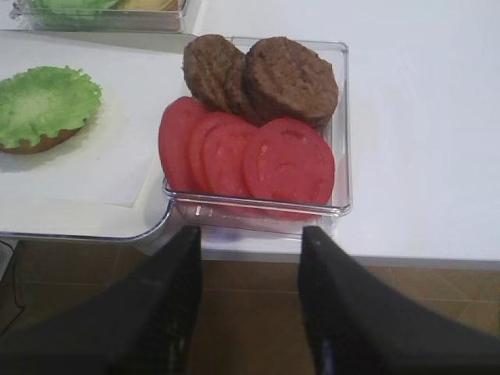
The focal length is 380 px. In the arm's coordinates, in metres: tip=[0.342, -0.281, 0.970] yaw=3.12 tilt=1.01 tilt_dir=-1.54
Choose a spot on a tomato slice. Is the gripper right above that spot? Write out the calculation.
Tomato slice: at (181, 115)
Spot straight below the gripper: (269, 355)
Gap right in the picture ≈ -0.059 m
Gap up in the picture ≈ 0.153 m
Picture right, in the arm's axes = (cos(yaw), sin(yaw)) = (cos(3.12), sin(3.12)) = (-1.000, 0.022)
Picture up, in the arm's axes = (-sin(yaw), cos(yaw)) = (-0.022, -1.000)
Move = gap right × picture right + gap up × picture up = -0.059 × (-1.000, 0.022) + 0.153 × (-0.022, -1.000) = (0.056, -0.154) m
Goal = tip + move = (0.342, -0.281) + (0.056, -0.154) = (0.398, -0.435) m
Distance to move = √(0.056² + (-0.154)²) = 0.164 m
Lined up (within 0.02 m)? 0.164 ≥ 0.02, so no
